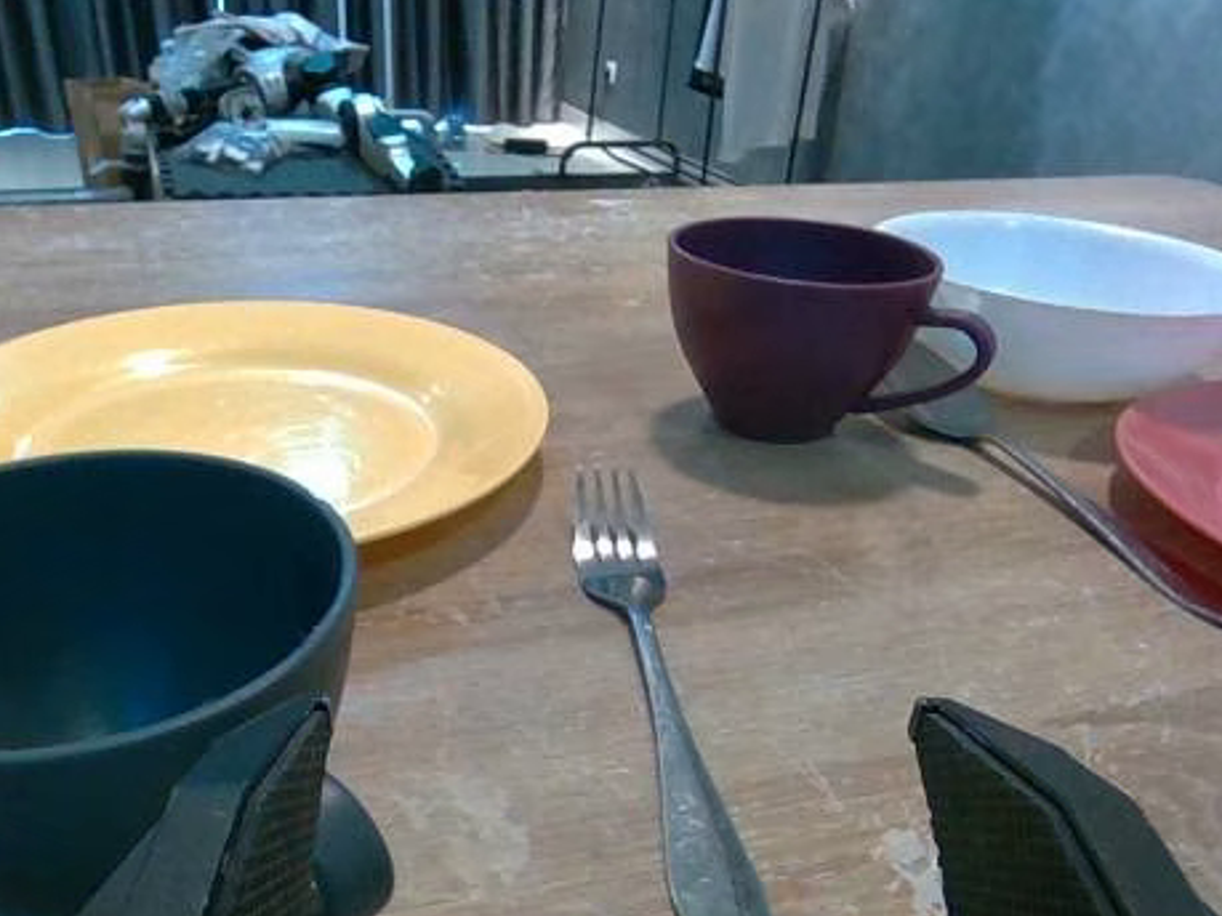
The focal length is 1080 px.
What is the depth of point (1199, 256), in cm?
48.2
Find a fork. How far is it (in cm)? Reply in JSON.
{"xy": [717, 890], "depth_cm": 22.0}
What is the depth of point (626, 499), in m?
0.36
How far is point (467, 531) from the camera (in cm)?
34.5
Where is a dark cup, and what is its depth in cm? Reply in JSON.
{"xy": [800, 312], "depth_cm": 36.1}
